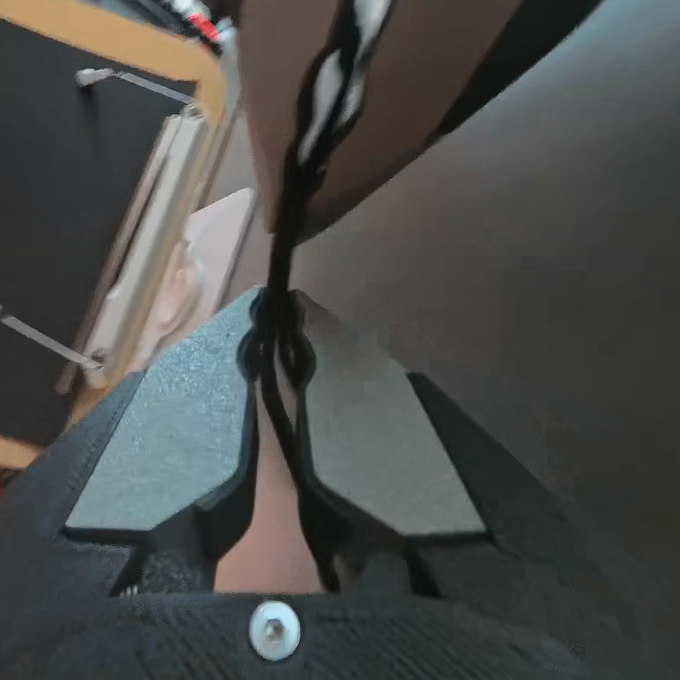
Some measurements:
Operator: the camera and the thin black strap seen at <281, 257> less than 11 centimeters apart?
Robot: Nope.
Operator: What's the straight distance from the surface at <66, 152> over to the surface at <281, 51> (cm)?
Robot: It's about 25.6 centimeters.
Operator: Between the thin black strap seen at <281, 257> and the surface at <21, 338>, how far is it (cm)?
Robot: Estimated: 22.1 centimeters.
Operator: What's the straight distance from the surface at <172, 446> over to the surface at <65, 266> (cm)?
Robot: Best guess: 25.5 centimeters.
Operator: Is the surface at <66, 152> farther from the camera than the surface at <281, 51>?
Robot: Yep.
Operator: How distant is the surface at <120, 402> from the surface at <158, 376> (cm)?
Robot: About 1.0 centimeters.
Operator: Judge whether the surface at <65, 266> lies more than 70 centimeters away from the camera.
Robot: Nope.
